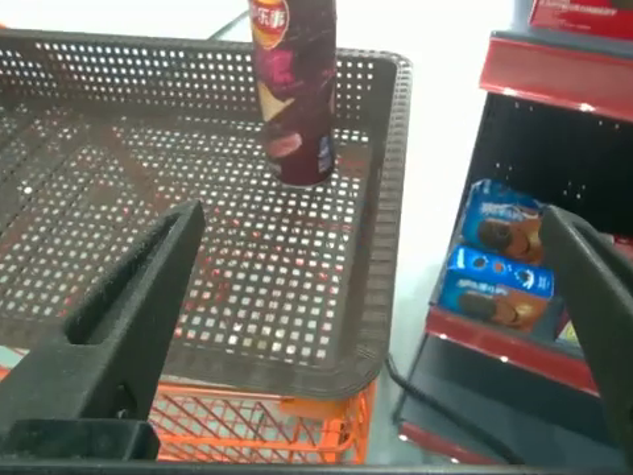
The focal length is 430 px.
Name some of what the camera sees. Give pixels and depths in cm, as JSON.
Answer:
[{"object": "cart basket", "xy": [114, 172], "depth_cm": 43.3}, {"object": "maroon chip can", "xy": [296, 86], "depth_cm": 32.4}]

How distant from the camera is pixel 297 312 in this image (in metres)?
0.318

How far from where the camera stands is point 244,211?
38.8 cm

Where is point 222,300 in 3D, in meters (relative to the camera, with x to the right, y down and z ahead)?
(-0.071, 0.048, 0.333)

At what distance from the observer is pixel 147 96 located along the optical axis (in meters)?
0.488

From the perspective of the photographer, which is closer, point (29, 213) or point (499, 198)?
point (29, 213)

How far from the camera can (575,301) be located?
0.348ft

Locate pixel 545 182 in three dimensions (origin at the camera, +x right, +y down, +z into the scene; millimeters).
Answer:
(355, -84, 647)

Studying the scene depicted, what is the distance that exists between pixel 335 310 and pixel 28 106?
17.74 inches

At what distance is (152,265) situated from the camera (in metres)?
0.099

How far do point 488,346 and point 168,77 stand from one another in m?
0.526

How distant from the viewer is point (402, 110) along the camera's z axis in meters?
0.349

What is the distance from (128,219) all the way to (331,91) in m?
0.211

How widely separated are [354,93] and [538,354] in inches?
16.32

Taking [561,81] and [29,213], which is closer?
[561,81]

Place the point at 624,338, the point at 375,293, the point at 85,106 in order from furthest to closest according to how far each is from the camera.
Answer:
the point at 85,106
the point at 375,293
the point at 624,338

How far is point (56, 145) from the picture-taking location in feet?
1.525

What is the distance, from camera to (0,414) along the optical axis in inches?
2.70
